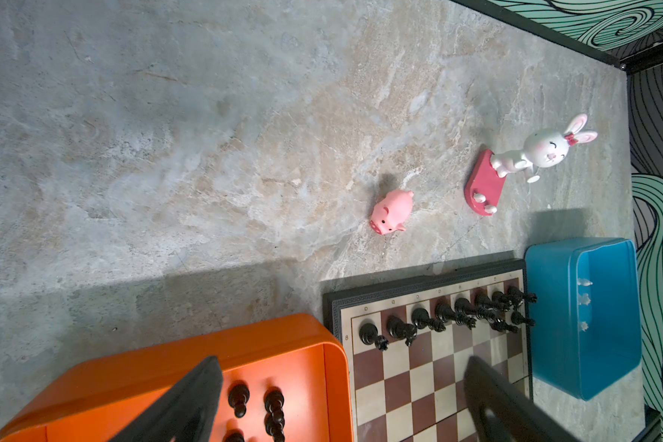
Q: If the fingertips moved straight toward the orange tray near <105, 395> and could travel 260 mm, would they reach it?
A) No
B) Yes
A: B
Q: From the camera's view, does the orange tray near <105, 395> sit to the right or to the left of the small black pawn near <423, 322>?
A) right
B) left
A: B
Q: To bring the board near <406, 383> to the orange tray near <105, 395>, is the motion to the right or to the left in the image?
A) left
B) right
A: A
